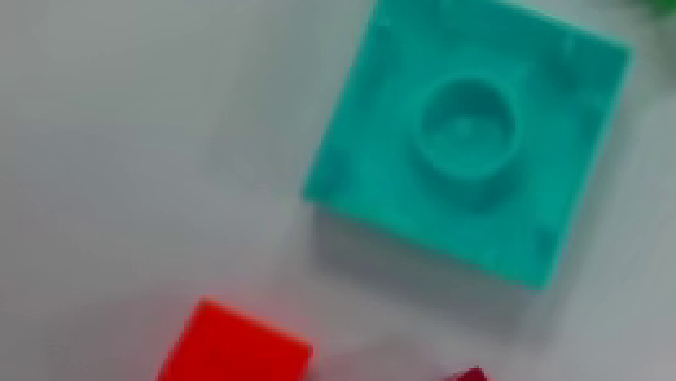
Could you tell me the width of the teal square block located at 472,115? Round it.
3 cm

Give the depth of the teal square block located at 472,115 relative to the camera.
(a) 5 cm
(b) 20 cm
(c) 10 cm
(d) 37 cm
(b)

